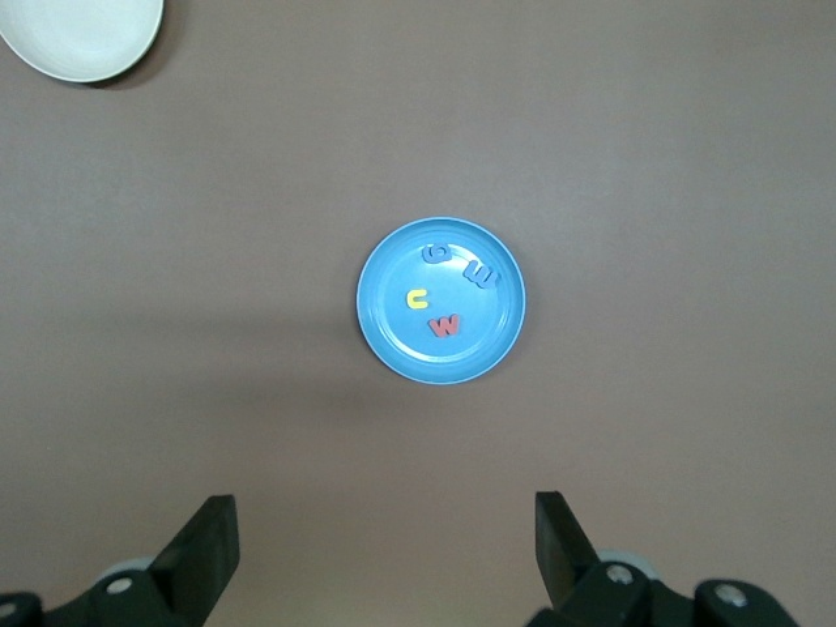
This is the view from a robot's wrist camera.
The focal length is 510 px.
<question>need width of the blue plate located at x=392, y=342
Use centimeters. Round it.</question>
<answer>Approximately 20cm.</answer>
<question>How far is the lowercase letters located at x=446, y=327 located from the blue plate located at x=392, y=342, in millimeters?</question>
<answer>Best guess: 67mm.</answer>
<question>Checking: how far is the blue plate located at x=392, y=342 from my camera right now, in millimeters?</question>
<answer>Depth: 612mm.</answer>
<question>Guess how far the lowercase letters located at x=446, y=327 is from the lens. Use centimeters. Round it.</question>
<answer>It's roughly 61cm from the lens.</answer>
